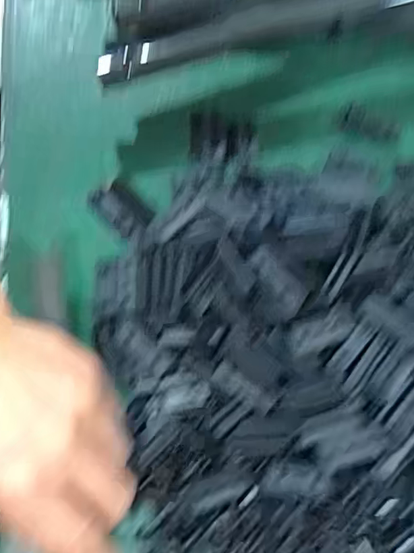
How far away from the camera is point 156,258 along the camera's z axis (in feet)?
0.98

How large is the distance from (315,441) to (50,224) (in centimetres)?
19.7

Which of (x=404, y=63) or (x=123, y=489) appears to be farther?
(x=404, y=63)

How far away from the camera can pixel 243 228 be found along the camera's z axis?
0.30 meters

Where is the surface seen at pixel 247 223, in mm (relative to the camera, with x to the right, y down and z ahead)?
(22, -34, 302)

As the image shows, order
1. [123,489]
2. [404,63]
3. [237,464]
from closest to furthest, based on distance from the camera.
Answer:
[123,489]
[237,464]
[404,63]

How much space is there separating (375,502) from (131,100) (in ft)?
0.90

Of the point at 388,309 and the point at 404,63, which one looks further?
the point at 404,63

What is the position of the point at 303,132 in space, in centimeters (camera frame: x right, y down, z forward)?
(6.1, -9.7, 32.9)

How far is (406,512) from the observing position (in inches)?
12.13

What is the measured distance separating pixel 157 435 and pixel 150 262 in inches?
3.86

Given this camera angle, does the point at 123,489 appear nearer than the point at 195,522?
Yes

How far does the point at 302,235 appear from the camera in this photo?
303 mm

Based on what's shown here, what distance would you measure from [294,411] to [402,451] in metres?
0.06

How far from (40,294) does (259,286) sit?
13.1 cm

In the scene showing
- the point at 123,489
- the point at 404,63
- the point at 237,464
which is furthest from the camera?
the point at 404,63

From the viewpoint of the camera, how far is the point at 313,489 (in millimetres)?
297

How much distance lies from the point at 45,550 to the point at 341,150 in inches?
10.76

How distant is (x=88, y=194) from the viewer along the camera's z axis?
30.4 centimetres

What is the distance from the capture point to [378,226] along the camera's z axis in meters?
0.31

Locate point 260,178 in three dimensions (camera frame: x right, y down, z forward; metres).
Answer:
(0.032, -0.063, 0.312)

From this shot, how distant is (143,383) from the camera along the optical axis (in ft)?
0.96

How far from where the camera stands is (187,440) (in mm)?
294
